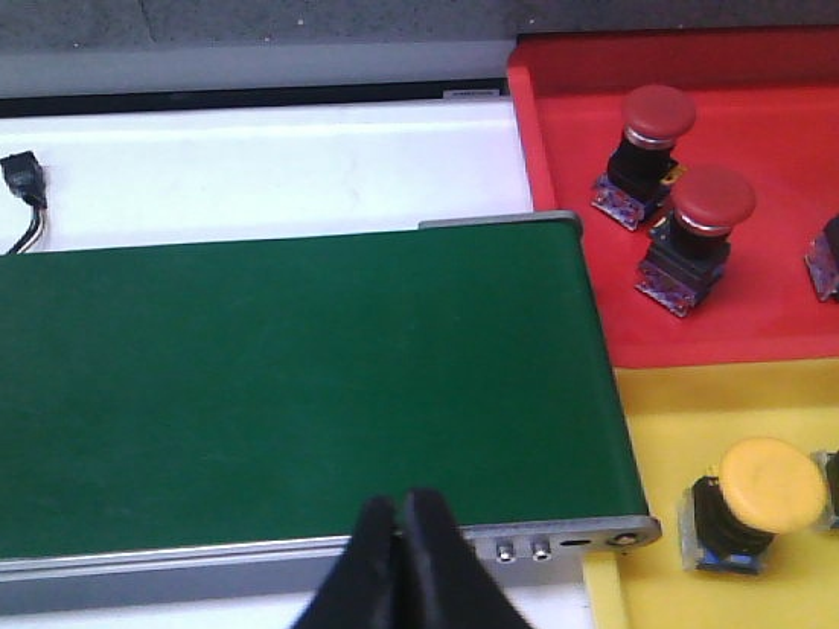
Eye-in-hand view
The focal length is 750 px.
| the yellow tray at (x=684, y=628) left or right of hand | right |
| lateral move to align with the red cap at (x=714, y=198) (millimeters; use signs: + is right) | +144 |
| left-right and up-down from the gripper axis to the red button at (x=661, y=113) (millimeters; positive means right and up) | +130, +48 |
| range to the small black connector at (x=22, y=168) from gripper tips (millimeters) | 443 |
